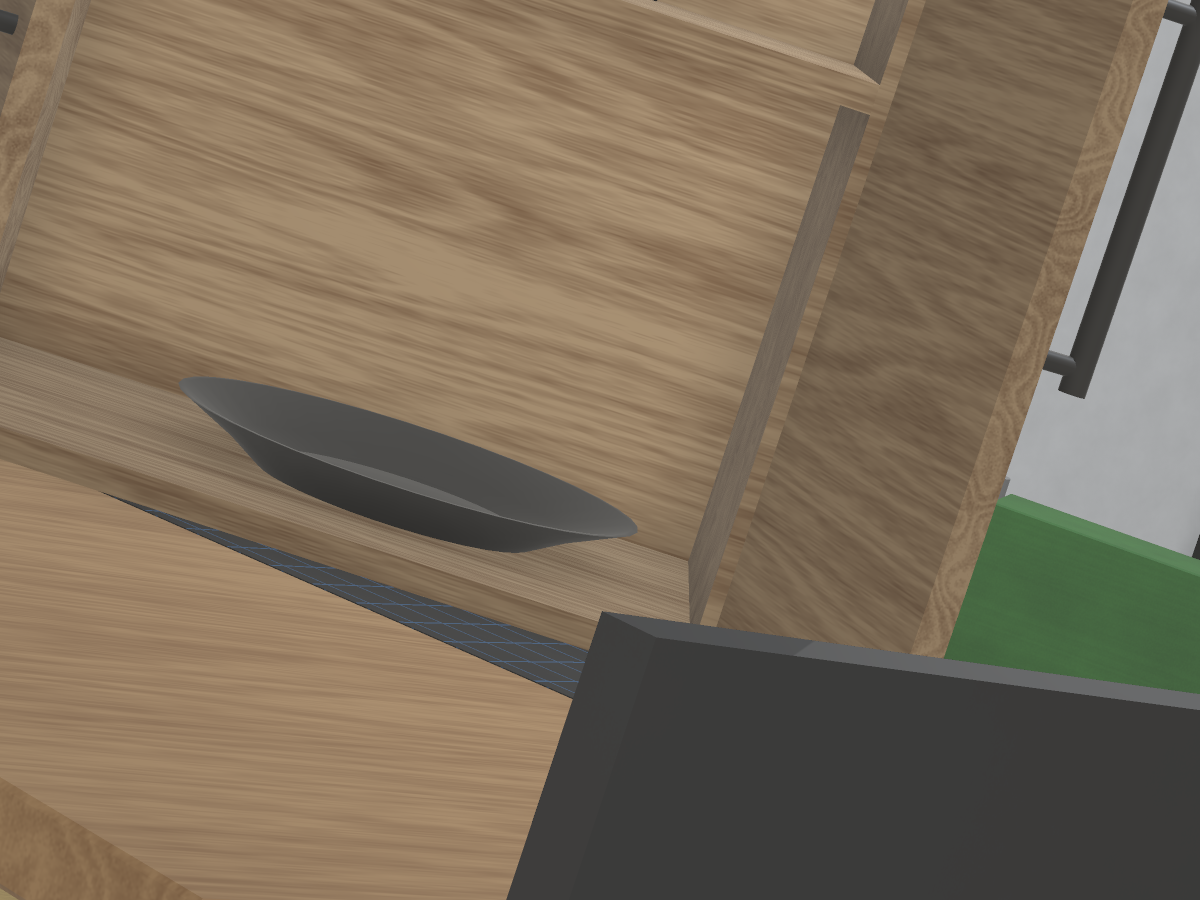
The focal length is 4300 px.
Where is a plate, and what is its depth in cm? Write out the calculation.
Position in the image: (403, 467)
Endpoints: (204, 411), (600, 539)
Size in the image = √((600 − 204)² + (539 − 411)²) = 416 px
True size ≈ 18.2 cm
Depth = focal length × true size ÷ size in the image = 4300 × 18.2 ÷ 416 = 188.1 cm
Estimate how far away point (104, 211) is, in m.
2.05
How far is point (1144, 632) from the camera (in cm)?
194.5
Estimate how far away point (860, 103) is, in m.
1.78
